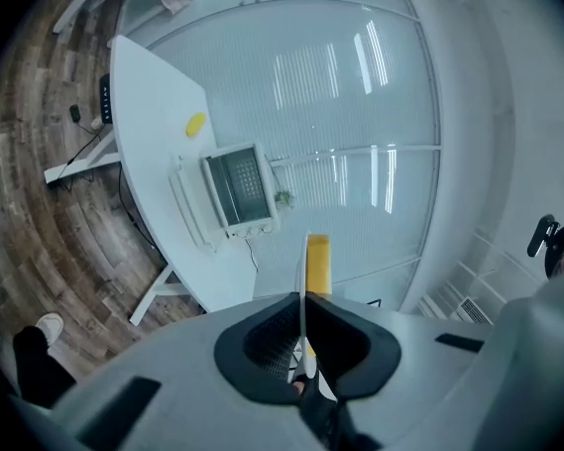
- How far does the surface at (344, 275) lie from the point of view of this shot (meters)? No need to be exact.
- 1.3 metres.
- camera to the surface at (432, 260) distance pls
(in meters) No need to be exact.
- 1.3 metres.
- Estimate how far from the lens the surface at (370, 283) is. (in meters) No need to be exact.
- 1.4 metres.
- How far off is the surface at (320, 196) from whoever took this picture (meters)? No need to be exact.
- 0.9 metres.
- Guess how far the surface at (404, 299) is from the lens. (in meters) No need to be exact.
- 1.7 metres.
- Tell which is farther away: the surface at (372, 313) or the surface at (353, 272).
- The surface at (353, 272).
